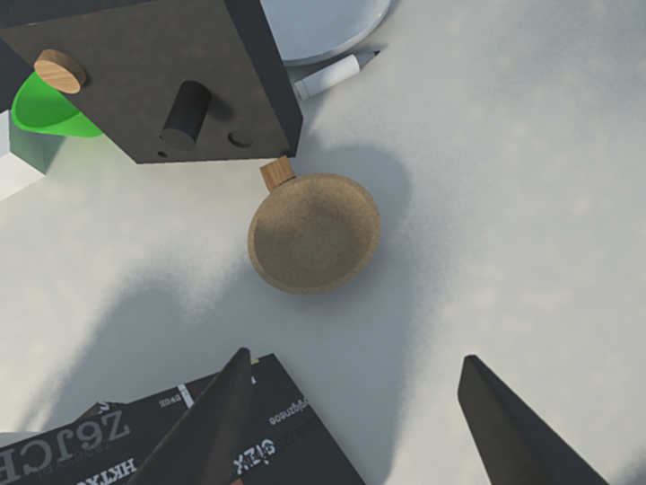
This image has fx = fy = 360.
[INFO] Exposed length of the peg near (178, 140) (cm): 4
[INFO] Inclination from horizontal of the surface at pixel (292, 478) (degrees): 55
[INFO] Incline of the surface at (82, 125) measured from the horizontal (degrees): 55
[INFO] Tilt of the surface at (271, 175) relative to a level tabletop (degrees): 0
